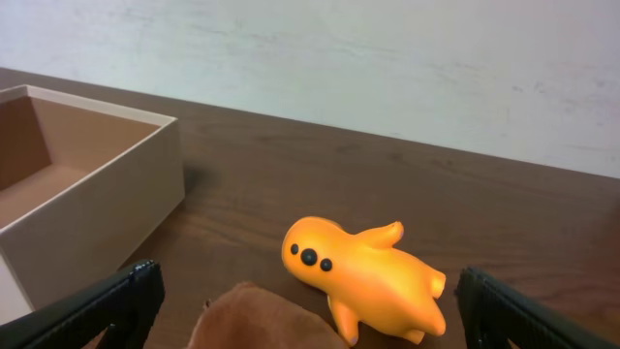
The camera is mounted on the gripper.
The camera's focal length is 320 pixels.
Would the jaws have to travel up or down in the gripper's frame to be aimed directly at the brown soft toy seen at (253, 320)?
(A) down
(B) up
A
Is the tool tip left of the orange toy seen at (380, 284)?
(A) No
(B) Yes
B
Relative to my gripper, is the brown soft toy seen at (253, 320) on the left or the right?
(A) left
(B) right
A
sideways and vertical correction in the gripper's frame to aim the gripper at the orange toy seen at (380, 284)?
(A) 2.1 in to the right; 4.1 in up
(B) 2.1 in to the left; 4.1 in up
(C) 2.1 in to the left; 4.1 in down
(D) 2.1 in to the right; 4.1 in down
D
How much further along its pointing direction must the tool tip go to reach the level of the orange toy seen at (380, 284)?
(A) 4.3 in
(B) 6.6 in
A
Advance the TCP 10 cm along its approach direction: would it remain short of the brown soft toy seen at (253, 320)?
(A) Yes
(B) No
B
